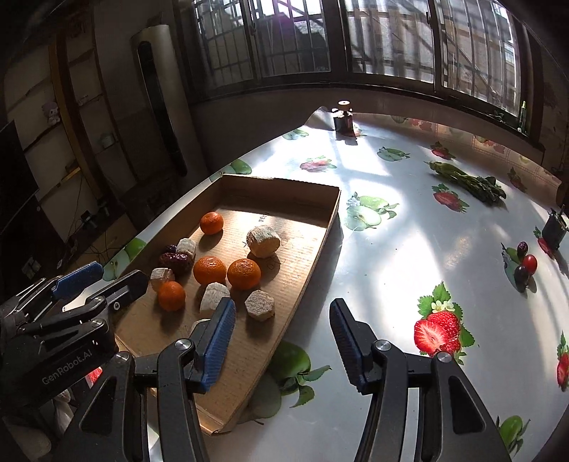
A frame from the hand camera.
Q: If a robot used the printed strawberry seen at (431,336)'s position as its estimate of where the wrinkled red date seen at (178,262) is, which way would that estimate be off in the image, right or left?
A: right
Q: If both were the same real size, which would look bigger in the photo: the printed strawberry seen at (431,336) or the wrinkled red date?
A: the printed strawberry
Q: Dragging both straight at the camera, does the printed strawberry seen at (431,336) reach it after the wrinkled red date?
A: no
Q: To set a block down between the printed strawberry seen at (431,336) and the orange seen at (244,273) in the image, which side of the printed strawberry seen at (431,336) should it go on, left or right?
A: left
